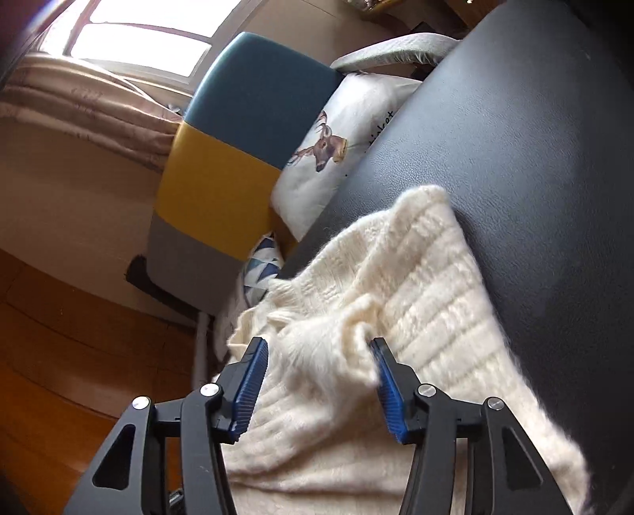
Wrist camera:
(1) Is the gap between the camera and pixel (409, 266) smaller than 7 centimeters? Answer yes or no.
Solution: No.
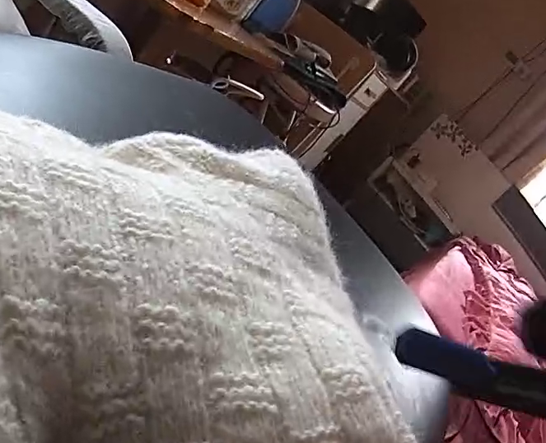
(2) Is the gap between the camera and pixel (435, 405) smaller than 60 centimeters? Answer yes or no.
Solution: Yes.
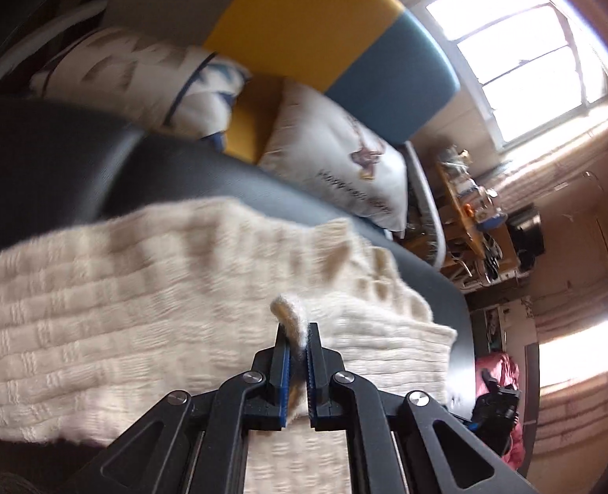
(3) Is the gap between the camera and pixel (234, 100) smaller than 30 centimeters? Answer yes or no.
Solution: No.
